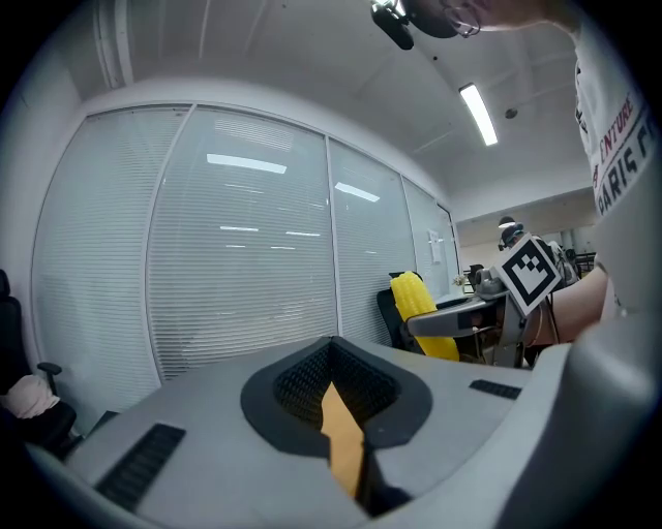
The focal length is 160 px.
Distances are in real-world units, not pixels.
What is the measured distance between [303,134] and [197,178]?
2.864 feet

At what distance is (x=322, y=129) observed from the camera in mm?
1149

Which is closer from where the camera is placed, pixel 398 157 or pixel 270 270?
pixel 270 270

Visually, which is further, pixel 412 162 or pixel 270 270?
pixel 412 162

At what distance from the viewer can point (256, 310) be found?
0.748 m

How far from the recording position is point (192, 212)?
2.058ft

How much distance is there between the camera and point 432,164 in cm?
264.3

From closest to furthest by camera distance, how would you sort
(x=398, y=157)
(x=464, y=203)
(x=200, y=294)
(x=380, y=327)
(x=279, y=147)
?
(x=200, y=294)
(x=279, y=147)
(x=380, y=327)
(x=398, y=157)
(x=464, y=203)

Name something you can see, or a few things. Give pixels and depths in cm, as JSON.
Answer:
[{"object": "corn cob", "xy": [424, 311], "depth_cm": 18.0}]

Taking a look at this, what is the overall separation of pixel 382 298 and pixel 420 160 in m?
2.760

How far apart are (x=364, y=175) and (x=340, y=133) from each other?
0.510 m

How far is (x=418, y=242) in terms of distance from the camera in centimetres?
171.3

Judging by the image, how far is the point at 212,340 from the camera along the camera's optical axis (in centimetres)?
61.0

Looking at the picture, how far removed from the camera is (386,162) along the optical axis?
160.1 cm

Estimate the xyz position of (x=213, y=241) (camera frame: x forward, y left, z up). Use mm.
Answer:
(677, 592, 108)

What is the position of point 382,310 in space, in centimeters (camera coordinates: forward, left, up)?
(109.6, -37.8, -35.5)

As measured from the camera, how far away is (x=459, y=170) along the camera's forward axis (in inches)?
103.55

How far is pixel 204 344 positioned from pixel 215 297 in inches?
9.76
